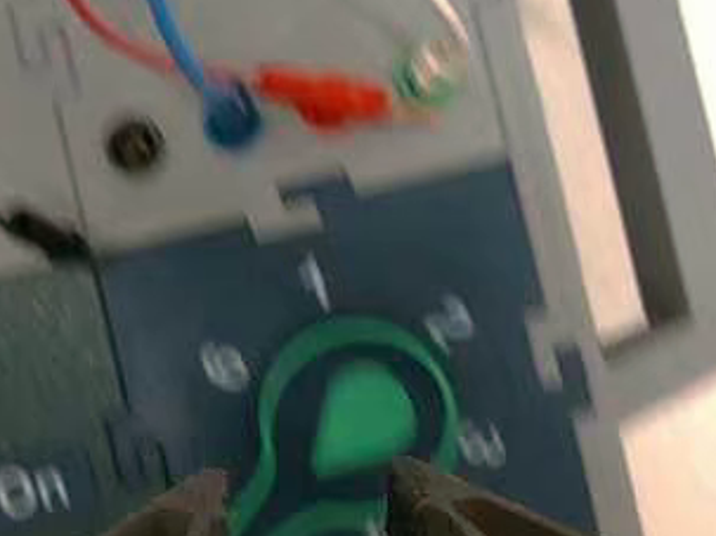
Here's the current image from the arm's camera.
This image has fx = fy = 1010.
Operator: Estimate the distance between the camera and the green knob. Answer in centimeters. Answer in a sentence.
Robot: Looking through the camera, the green knob is about 21.3 centimeters away.
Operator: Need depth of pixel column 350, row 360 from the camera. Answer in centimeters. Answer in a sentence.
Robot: Pixel column 350, row 360 is at a depth of 21.4 centimeters.
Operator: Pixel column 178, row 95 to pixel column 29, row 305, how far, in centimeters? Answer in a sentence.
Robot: Pixel column 178, row 95 and pixel column 29, row 305 are 6.0 centimeters apart.
